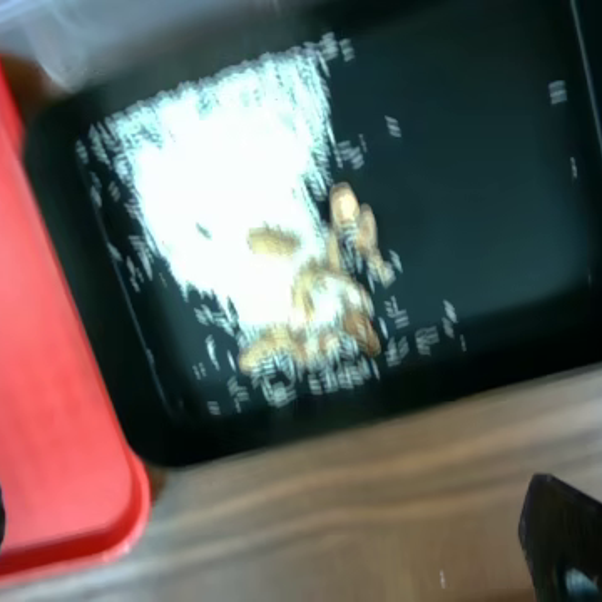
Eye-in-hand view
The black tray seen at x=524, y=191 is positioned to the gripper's right.
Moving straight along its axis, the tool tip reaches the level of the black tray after 7 inches.
